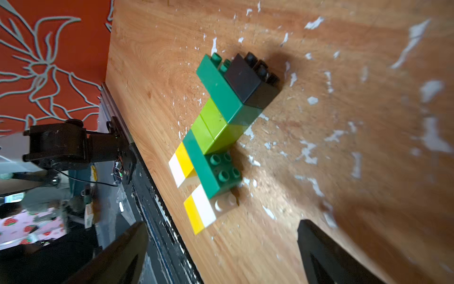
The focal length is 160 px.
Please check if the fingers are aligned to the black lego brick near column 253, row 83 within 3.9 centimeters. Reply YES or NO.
NO
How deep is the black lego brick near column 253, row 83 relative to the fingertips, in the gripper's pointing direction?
Looks like 2.1 inches.
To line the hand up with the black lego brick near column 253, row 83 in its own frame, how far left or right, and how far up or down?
It's 0.8 inches right and 2.8 inches up.
